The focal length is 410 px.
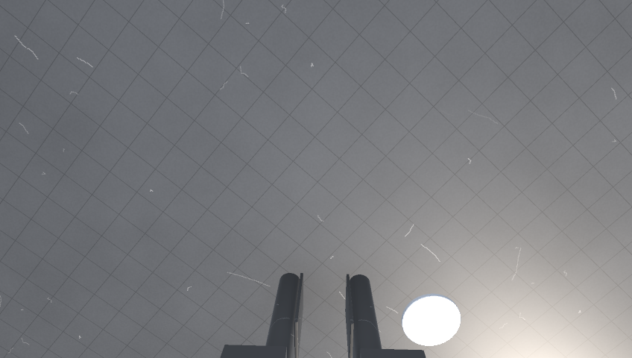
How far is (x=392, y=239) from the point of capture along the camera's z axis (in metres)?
0.166

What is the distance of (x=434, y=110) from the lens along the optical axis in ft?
0.493

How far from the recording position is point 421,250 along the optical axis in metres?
0.167

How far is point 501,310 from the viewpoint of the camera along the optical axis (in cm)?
17.6

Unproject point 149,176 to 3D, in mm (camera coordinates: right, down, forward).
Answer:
(-64, -1, 158)

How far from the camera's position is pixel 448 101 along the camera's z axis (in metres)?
0.149

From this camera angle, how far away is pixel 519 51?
144mm

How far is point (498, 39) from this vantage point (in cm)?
14.3

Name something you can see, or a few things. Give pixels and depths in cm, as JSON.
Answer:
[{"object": "coin", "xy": [431, 319], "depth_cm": 17.4}]

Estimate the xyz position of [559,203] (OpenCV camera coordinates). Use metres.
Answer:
(0.096, 0.010, 0.161)

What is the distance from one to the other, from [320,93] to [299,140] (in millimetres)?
19

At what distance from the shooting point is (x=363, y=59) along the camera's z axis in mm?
145
